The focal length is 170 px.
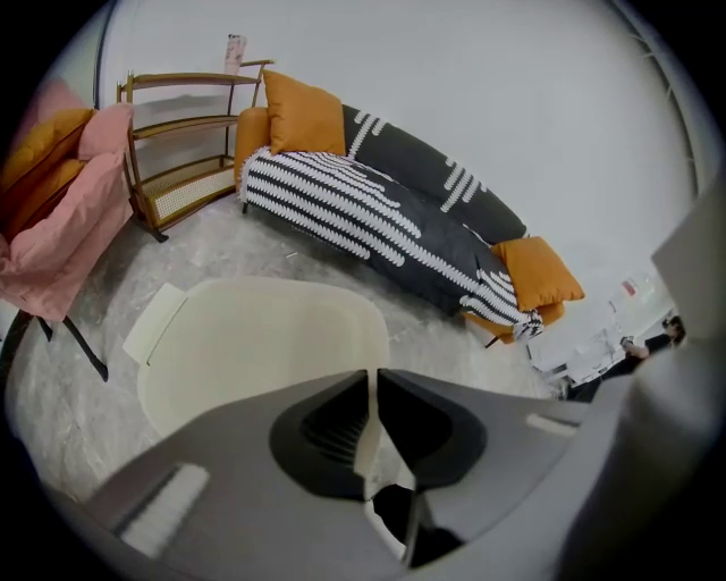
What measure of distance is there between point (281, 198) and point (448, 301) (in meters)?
0.784

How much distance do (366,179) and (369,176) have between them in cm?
7.2

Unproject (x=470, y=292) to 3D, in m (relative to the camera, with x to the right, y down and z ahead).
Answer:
(0.410, 0.008, 0.628)

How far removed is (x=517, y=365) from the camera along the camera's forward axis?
108.4 centimetres

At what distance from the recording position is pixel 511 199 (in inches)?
33.17

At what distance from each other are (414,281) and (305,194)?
525mm

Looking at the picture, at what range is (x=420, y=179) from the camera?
875 mm

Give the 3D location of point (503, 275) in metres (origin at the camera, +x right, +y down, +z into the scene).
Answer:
(0.687, -0.077, 0.737)

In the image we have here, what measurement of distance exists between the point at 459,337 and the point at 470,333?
5.29 inches

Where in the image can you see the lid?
(267, 340)

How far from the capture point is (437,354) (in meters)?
0.793

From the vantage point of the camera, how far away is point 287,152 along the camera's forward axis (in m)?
0.543

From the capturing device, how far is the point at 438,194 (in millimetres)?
901

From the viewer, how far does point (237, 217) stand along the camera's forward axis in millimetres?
739

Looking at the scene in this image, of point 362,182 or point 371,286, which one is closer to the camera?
point 362,182

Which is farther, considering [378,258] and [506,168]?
[506,168]

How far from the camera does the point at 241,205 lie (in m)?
0.787

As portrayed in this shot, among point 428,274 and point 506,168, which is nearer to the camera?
point 428,274
